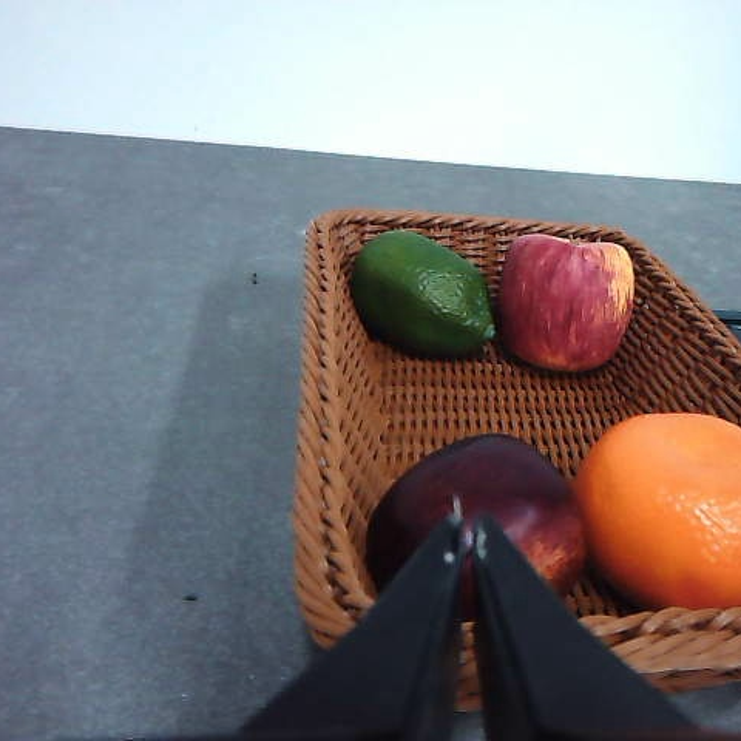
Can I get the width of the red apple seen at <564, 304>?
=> 6.5 cm.
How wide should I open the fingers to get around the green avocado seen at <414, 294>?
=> 5.6 cm.
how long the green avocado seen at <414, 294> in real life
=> 8.1 cm.
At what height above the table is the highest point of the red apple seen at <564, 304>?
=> 8.2 cm.
